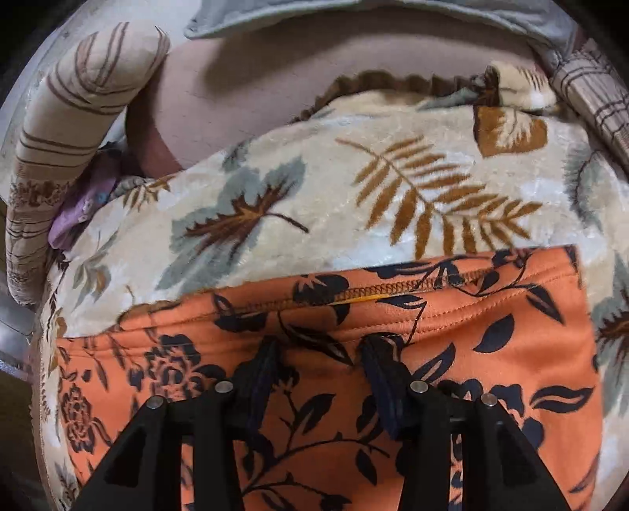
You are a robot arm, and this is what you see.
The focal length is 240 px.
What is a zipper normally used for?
Opening and closing fabric items
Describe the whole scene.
Two black gripper arms reach over an orange fabric item with dark floral patterns and a zipper. It lies on cream fabric printed with brown and grey-green leaves. More fabric, some of it striped, and a plain pinkish surface are visible around and behind it.
closest to cam between point (304,247) and point (329,309)? Reply in plain English.
The closer one is point (329,309).
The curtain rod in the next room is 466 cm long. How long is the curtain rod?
The curtain rod is 466 cm long.
Tell which is farther away: the blanket at (315,189) or the point at (491,354). Reply in plain English.
My answer is the blanket.
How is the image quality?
The image is slightly soft, with dark edges and fairly even light in the middle.
